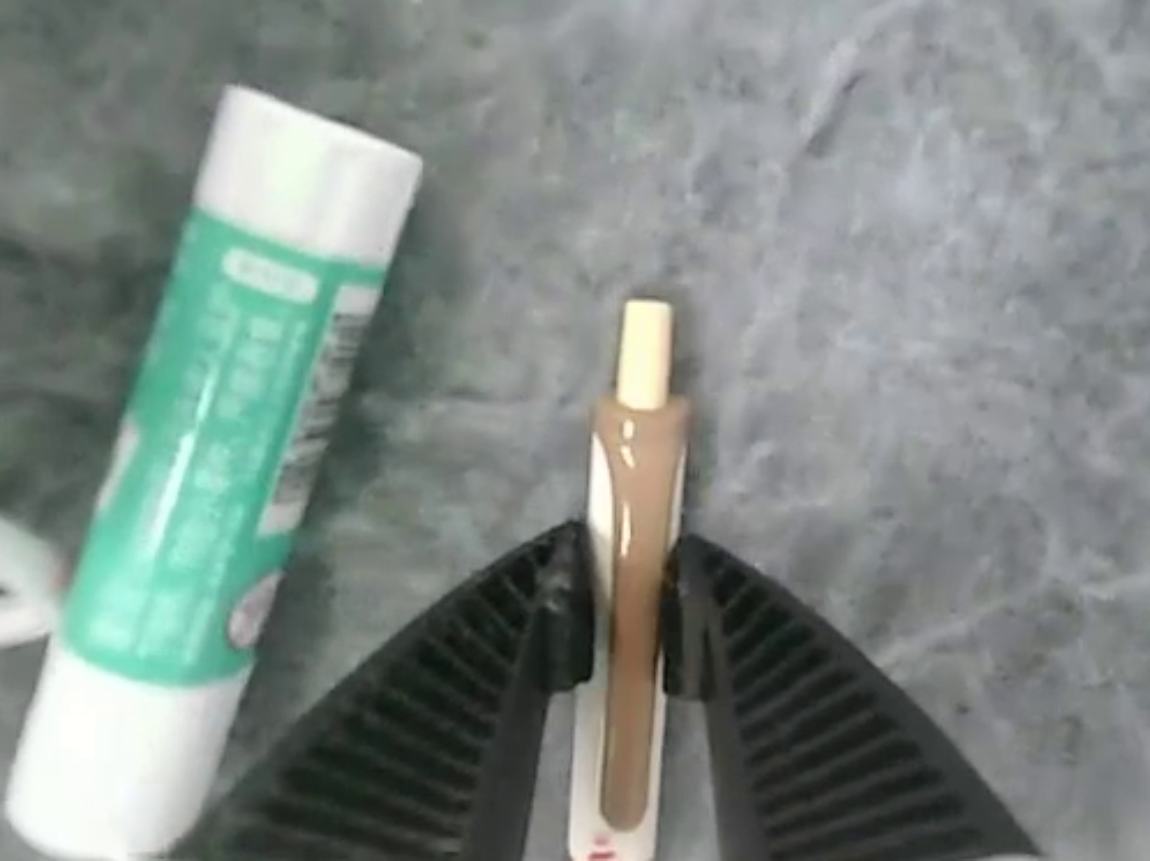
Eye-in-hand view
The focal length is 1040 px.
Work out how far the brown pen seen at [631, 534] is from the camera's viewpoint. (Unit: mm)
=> ~115 mm
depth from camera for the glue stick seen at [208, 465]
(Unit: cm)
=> ~10.3 cm
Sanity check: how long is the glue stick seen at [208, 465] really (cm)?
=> ~8.1 cm
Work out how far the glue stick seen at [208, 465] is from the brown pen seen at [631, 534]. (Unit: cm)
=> ~4.3 cm
